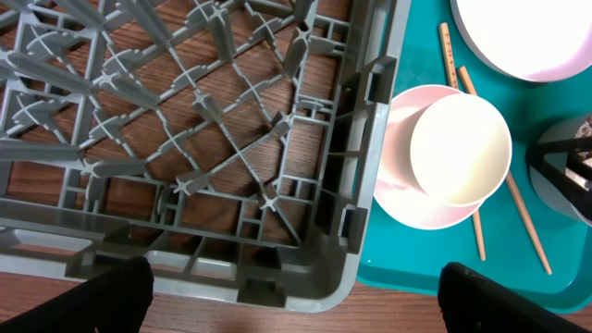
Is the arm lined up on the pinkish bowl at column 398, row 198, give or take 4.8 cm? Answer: No.
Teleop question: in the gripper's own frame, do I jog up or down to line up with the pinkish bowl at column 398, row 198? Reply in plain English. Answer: For pointing at the pinkish bowl at column 398, row 198, the required vertical shift in the end effector's frame is down.
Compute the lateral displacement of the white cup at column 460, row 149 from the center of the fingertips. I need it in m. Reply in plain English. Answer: The lateral shift required before the jaws line up with the white cup at column 460, row 149 is 0.115 m to the right.
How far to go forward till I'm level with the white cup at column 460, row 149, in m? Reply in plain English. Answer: Only counting the approach direction, the white cup at column 460, row 149 is forward of the fingertip plane by 0.123 m.
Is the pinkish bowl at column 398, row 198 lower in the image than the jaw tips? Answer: No.
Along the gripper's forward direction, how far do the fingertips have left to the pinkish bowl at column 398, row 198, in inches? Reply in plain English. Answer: In the gripper's forward direction, the gap from the tips to the pinkish bowl at column 398, row 198 measures 5.7 in.
